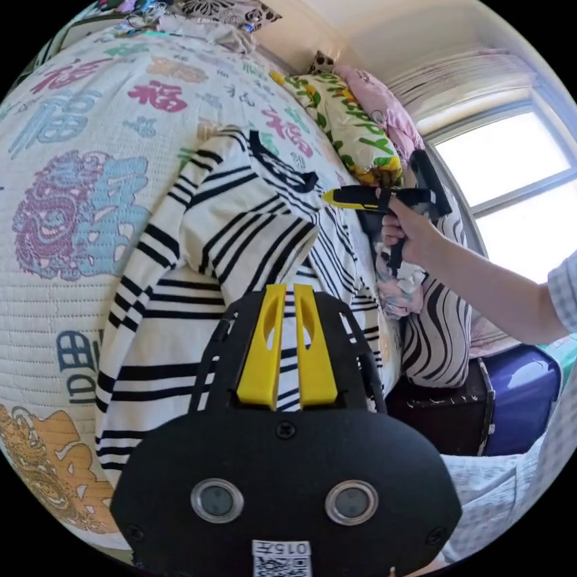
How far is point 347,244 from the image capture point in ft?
1.326

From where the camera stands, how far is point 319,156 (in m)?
0.503

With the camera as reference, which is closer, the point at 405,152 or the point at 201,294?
the point at 201,294

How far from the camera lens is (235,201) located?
0.714 ft

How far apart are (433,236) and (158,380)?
35.6 cm

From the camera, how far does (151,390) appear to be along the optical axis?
0.386 ft

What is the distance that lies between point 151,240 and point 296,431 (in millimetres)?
176

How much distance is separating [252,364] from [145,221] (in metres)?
0.173

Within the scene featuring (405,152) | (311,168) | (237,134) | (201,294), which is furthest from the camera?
(405,152)

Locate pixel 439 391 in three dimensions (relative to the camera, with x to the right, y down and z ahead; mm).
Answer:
(512, 356, 470)

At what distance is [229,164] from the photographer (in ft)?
0.708

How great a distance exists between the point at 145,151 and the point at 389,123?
1.050 m

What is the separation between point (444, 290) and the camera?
50.3 centimetres

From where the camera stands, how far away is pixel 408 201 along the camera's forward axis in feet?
0.714

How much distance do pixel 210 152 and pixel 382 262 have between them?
53.5cm

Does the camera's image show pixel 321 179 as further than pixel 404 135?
No

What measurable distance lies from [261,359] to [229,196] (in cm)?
20.8

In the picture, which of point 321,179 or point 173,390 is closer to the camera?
point 173,390

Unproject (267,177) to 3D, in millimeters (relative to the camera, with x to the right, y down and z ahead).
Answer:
(-35, -176, 272)

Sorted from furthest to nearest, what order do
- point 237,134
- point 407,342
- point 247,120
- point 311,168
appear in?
point 407,342
point 311,168
point 247,120
point 237,134

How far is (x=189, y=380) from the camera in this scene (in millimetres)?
142

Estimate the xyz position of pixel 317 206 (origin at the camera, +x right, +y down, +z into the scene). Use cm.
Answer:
(6.1, -16.9, 36.9)

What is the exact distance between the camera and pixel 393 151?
0.658 meters
